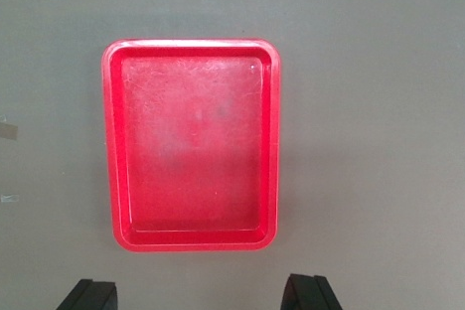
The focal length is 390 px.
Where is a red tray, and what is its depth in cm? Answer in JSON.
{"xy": [192, 106], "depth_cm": 60.6}
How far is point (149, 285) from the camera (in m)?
0.671
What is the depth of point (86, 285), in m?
0.204
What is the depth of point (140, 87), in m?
0.598
